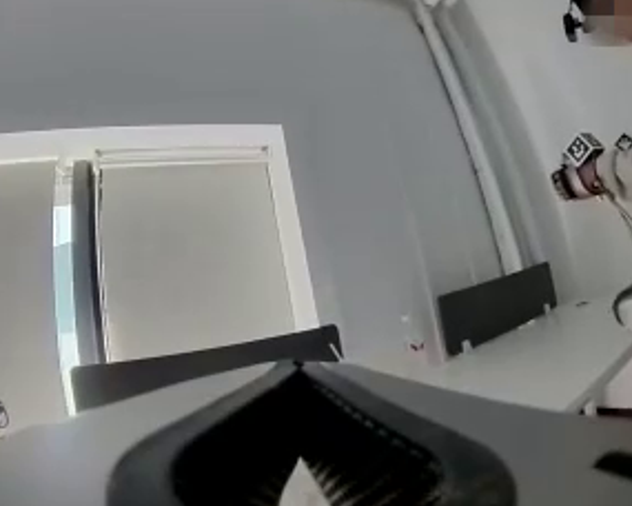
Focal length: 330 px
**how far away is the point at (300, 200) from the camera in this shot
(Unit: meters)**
The point at (300, 200) sits about 1.220 meters away.

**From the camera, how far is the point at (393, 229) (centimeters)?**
Estimated at 139.4 centimeters.

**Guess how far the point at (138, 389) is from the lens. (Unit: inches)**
Estimated at 32.8 inches.

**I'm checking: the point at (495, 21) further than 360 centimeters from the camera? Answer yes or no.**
no

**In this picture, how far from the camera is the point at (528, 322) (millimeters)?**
Approximately 1433 millimeters.

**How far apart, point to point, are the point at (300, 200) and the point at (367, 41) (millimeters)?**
Around 1122 millimeters, point to point.

